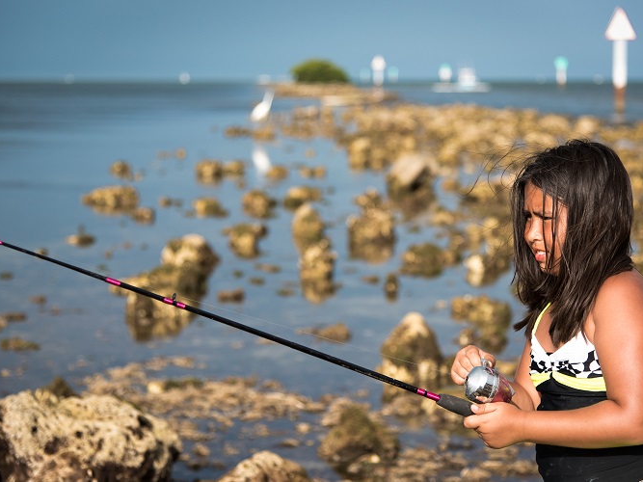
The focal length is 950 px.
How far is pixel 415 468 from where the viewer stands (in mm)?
6297

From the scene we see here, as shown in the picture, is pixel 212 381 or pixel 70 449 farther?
pixel 212 381

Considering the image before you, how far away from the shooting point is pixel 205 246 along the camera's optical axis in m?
12.5

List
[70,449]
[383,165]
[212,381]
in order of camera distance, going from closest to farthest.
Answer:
[70,449]
[212,381]
[383,165]

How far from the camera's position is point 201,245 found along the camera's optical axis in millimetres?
12432

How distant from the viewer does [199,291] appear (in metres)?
11.2

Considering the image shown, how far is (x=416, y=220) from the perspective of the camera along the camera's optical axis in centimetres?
1680

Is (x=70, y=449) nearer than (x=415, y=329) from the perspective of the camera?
Yes

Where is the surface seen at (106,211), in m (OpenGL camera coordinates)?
(-4.00, 0.55, -17.75)

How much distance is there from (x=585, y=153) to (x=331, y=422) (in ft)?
14.9

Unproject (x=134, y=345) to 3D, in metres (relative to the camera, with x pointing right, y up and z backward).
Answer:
(-1.77, -0.99, -9.02)

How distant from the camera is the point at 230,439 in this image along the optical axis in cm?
675

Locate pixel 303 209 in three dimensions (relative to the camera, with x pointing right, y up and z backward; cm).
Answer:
(-29, 50, -1516)

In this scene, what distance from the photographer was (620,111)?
19257 millimetres

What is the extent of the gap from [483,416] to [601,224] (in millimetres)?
664

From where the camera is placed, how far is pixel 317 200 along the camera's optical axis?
1874 cm

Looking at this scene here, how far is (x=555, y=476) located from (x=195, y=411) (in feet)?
15.4

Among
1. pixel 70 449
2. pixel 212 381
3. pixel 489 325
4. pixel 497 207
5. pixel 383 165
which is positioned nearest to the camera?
pixel 70 449

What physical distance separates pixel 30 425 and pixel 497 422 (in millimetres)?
3094

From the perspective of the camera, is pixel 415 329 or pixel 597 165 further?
pixel 415 329

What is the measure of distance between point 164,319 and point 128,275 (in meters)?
2.30

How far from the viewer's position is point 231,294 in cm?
1087

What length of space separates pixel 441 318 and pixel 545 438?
7232 mm
